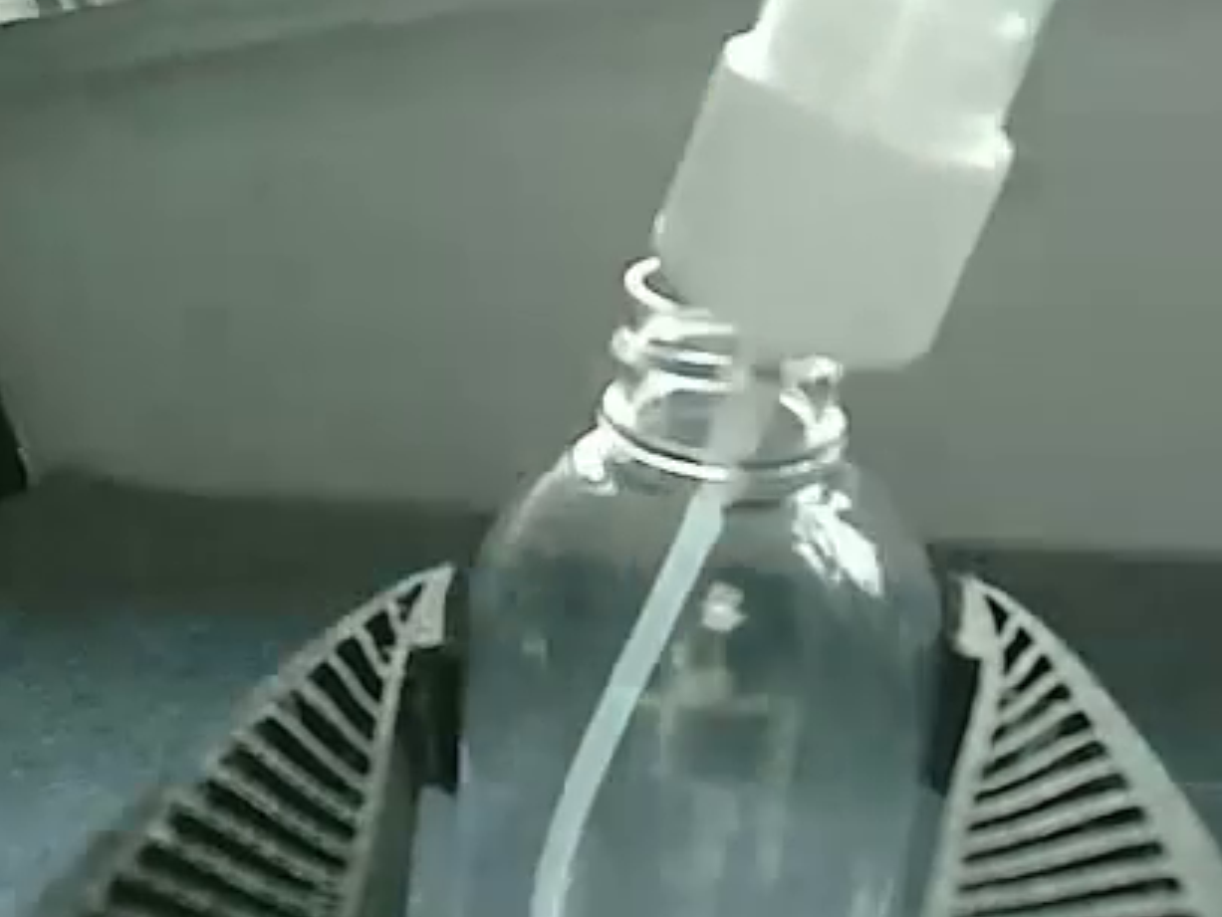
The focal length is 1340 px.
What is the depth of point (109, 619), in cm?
57.1
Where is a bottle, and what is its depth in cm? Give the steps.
Location: (742, 888)
Edge pixels: (468, 661), (928, 676)
Apparent size = sqrt((928 - 468)**2 + (676 - 661)**2) = 460 px
Physical size ~ 3.8 cm
Depth = focal length * physical size / apparent size = 1340 * 3.8 / 460 = 11.1 cm
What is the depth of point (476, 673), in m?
0.11
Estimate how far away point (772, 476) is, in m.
0.10
